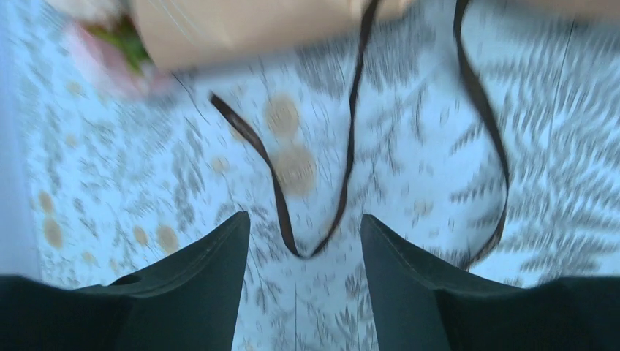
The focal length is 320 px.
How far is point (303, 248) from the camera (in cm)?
24.5
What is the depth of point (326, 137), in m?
0.219
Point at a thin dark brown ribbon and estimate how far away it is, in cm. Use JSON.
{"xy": [477, 94], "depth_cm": 17.7}
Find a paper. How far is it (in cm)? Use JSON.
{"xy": [197, 32], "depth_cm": 16.3}
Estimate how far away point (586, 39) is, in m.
0.154
